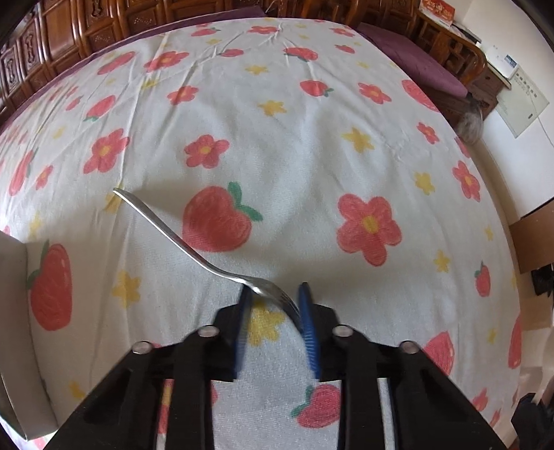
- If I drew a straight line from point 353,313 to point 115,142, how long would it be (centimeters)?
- 25.2cm
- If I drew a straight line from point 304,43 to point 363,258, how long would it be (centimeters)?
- 33.2cm
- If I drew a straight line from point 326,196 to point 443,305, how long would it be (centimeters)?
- 13.1cm
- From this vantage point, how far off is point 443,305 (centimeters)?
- 13.3cm
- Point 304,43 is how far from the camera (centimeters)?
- 26.3cm
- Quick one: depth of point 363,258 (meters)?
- 0.142m
